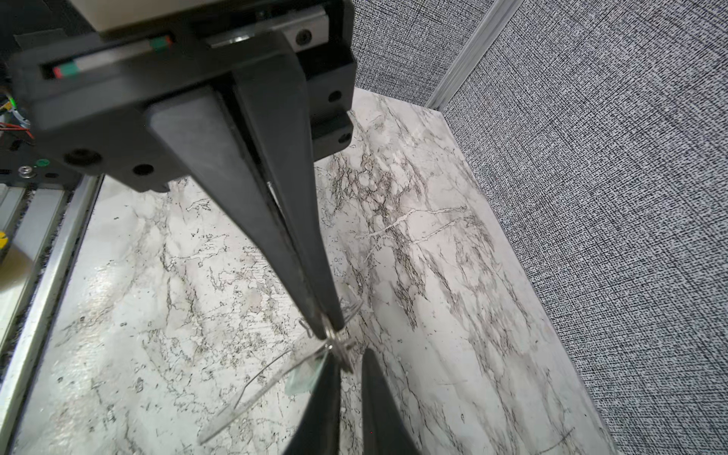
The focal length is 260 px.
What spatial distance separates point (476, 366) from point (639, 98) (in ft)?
1.632

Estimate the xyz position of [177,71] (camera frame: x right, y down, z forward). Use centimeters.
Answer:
(-4.9, -3.9, 7.2)

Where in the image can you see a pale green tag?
(303, 379)

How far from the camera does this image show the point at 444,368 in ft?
1.162

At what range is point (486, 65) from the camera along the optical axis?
68.2 cm

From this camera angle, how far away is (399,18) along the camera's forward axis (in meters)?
0.613

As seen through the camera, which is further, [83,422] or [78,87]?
[83,422]

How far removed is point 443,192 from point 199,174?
55.3 cm

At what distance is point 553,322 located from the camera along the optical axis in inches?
20.39

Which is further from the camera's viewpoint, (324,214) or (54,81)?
(324,214)

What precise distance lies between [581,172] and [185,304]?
68.5 cm

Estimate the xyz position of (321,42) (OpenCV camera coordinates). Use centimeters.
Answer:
(-1.2, -6.3, 9.7)

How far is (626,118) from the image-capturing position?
44.1 cm

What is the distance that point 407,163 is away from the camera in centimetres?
56.9

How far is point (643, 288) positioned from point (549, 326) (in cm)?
14.9

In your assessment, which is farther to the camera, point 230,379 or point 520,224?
point 520,224

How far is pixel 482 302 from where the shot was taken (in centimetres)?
44.5

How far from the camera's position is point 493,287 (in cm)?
47.6
